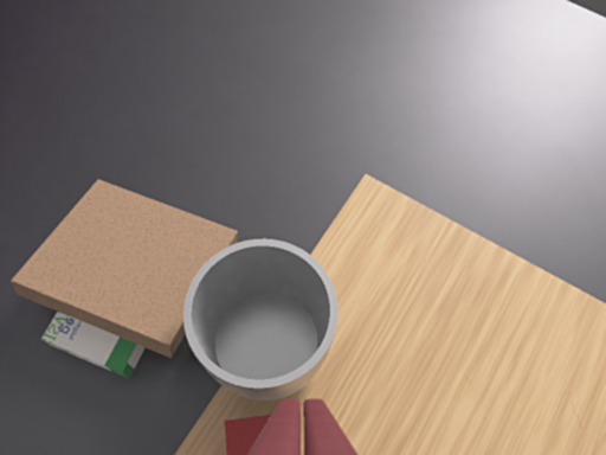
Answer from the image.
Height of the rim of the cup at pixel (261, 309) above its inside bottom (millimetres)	66 millimeters
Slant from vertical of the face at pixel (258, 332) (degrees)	90 degrees
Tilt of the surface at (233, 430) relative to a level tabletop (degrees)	0 degrees
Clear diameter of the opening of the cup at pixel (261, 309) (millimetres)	73 millimeters
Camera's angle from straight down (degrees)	25 degrees
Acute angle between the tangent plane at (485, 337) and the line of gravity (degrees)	90 degrees
